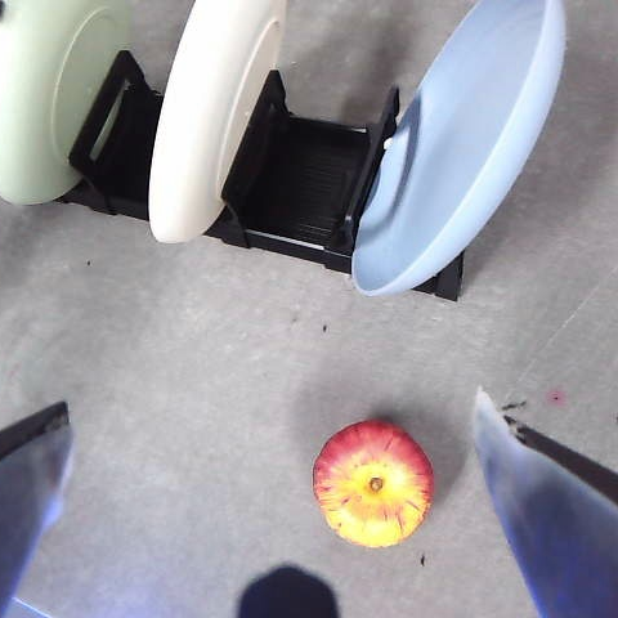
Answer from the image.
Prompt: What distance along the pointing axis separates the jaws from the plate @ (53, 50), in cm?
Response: 28.6 centimetres.

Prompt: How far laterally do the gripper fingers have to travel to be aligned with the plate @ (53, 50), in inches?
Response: Left 5.6 inches.

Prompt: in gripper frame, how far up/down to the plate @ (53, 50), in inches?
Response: Up 3.6 inches.

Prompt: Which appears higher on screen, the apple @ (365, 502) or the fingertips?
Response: The fingertips.

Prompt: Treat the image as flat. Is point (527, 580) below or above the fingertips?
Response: Below.

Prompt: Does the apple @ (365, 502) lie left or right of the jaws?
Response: Right.

